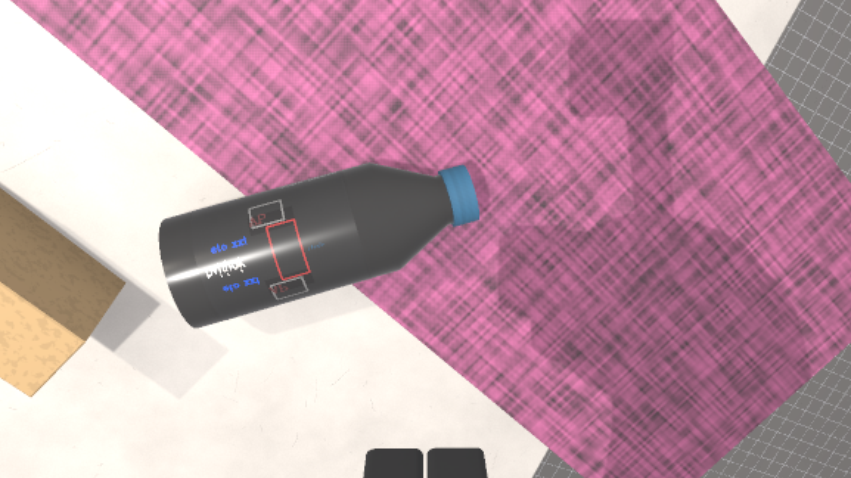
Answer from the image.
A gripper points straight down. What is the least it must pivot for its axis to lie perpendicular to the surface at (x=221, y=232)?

46 deg

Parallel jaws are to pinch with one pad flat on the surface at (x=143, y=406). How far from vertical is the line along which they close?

0 deg

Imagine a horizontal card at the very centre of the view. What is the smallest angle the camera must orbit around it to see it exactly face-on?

21 deg

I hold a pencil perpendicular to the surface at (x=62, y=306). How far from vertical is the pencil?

90 deg

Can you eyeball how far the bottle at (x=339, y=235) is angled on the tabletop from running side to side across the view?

14 deg

